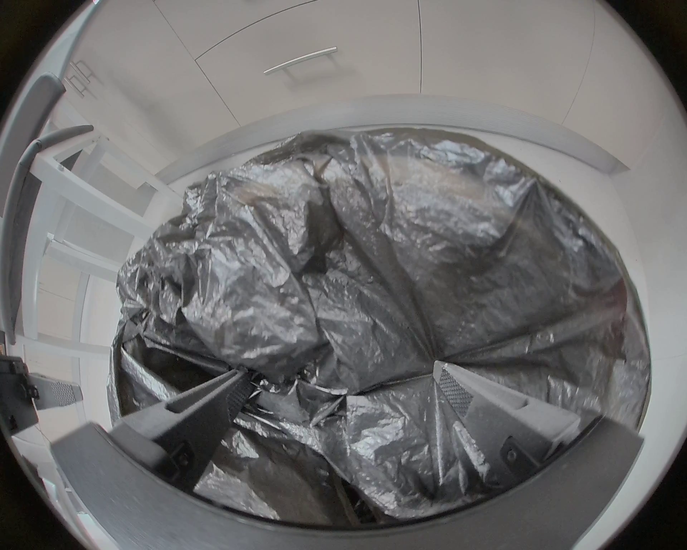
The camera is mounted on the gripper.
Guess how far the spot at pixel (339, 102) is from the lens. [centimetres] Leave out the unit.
35.7
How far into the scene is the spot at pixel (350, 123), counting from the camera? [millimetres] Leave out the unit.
427
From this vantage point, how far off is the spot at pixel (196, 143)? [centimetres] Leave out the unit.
43.8
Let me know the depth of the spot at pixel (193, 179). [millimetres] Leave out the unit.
573
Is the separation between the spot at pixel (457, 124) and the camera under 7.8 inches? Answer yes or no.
no
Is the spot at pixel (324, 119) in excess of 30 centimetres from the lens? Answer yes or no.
yes
